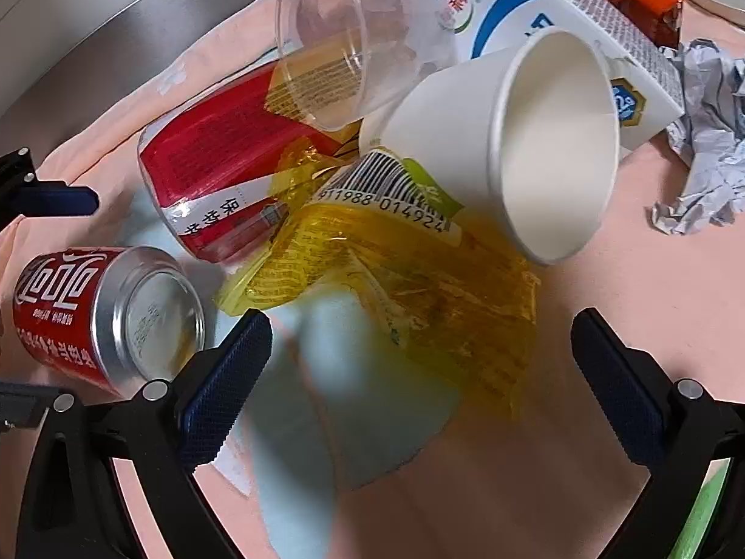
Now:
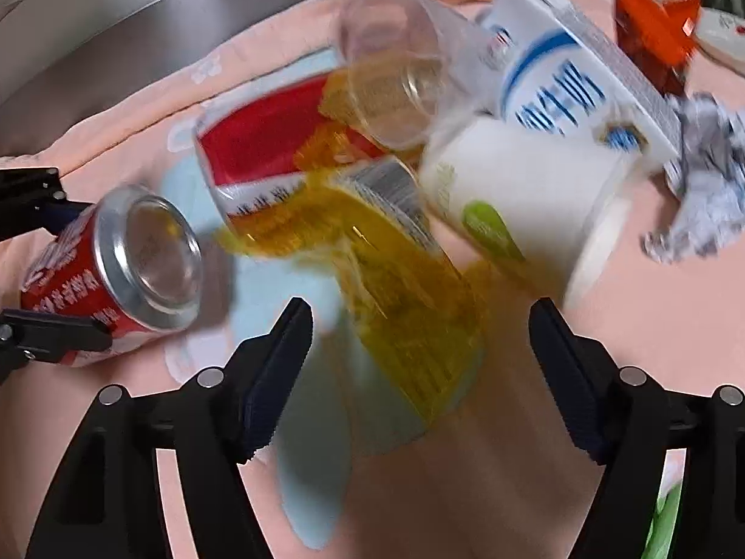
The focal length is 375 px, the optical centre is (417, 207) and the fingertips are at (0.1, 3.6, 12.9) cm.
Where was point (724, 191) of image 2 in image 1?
[736, 148]
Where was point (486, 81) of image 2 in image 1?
[444, 46]
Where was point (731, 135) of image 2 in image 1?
[739, 84]
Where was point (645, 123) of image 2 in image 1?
[639, 76]
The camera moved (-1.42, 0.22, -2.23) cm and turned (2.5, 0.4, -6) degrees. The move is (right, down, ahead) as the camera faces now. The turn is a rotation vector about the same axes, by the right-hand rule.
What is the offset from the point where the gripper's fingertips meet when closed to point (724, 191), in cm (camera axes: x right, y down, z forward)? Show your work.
In image 1: (736, 148)
Lens distortion: too large to triangulate
Depth ≈ 14.3 cm
Right of the camera ≈ 15.6 cm
Down from the camera ≈ -0.8 cm
From the fingertips = (right, down, depth) − fingertips = (15.6, -0.8, 14.3) − (0.1, 3.6, 12.9) = (15.5, -4.4, 1.4) cm
Between the fingers? no
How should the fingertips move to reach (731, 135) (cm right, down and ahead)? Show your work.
In image 1: (739, 84)
Lens distortion: too large to triangulate
Depth ≈ 12.7 cm
Right of the camera ≈ 14.7 cm
Down from the camera ≈ -3.4 cm
From the fingertips = (right, down, depth) − fingertips = (14.7, -3.4, 12.7) − (0.1, 3.6, 12.9) = (14.6, -7.0, -0.2) cm
Between the fingers? no
